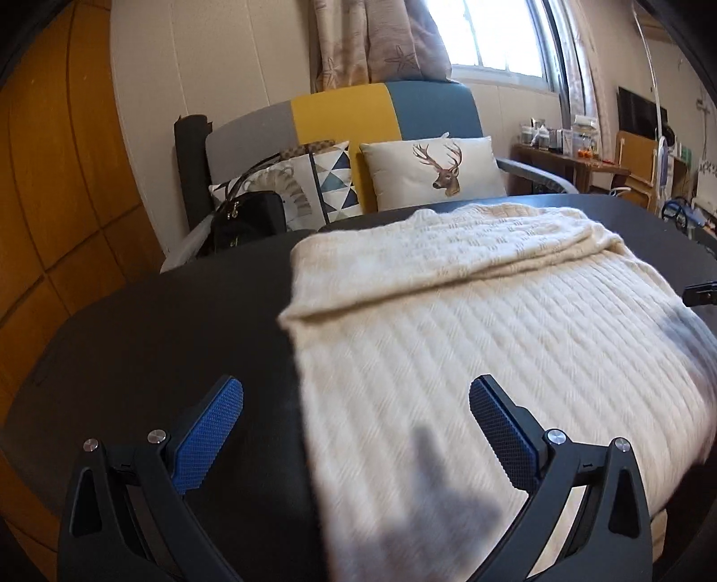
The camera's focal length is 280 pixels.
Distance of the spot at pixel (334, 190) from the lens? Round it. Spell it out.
Thirty-three inches.
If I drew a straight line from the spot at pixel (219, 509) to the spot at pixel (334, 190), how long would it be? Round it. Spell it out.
Thirty-five inches.
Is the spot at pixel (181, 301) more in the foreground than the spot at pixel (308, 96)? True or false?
True.
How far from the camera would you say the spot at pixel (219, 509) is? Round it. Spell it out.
Five inches.
